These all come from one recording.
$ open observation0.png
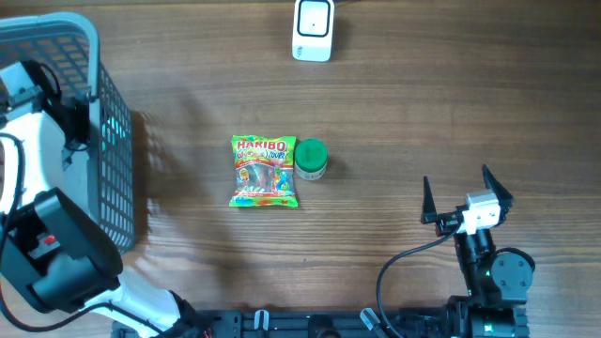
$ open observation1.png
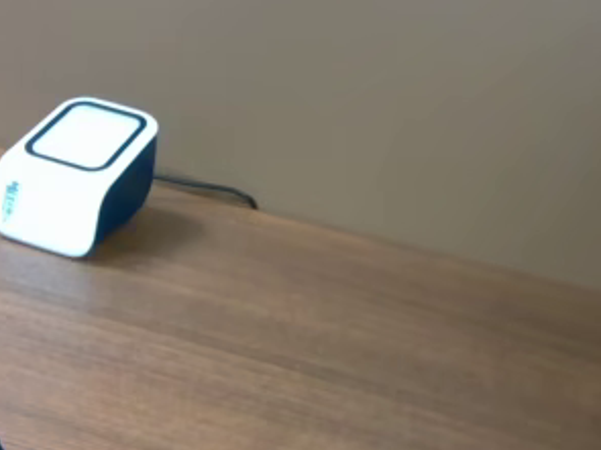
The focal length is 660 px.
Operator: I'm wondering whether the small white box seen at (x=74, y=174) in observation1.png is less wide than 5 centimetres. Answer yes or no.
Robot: No
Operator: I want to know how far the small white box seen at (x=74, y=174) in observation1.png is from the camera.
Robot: Approximately 49.0 centimetres
